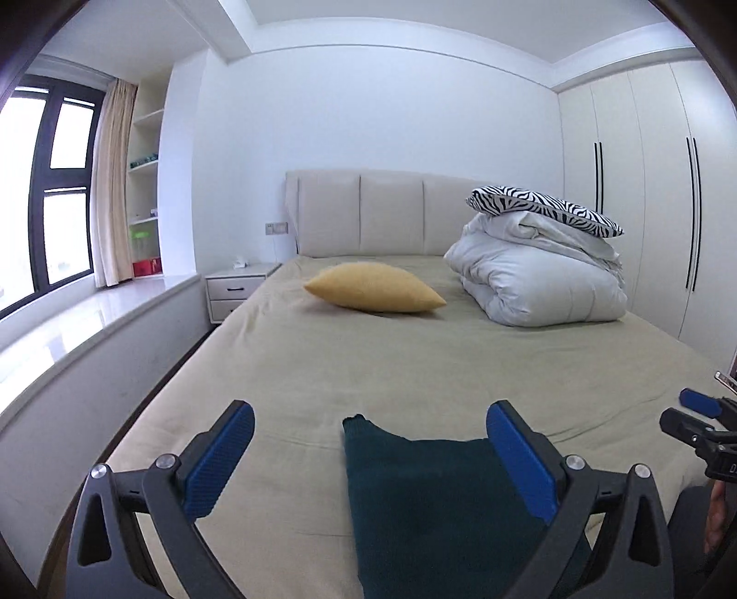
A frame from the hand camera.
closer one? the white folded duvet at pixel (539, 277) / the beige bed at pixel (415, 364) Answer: the beige bed
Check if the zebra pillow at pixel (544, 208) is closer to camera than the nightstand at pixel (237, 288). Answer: Yes
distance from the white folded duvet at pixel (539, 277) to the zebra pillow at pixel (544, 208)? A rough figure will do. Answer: roughly 0.24 meters
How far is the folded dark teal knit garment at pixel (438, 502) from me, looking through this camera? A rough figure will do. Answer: Depth: 0.27 meters.
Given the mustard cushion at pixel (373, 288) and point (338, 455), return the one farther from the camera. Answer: The mustard cushion at pixel (373, 288) sits farther back.
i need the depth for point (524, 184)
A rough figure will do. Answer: It's 1.95 meters away.
